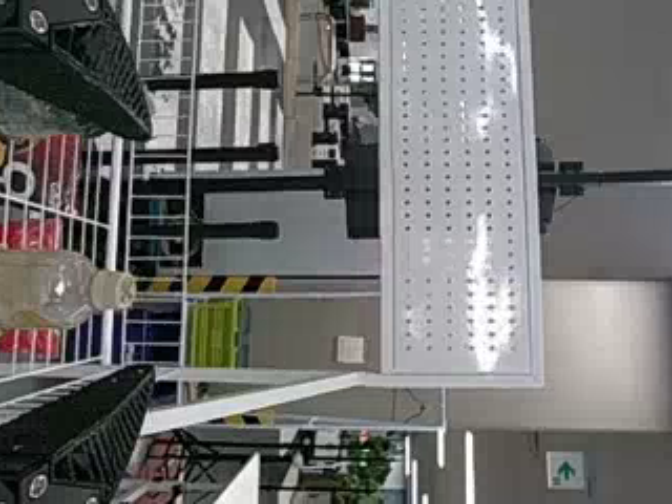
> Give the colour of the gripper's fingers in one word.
Black
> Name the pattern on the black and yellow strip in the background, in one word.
Striped
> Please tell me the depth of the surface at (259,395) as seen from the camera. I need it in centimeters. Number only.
41
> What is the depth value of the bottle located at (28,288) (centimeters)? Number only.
33
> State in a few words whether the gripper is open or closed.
It is open
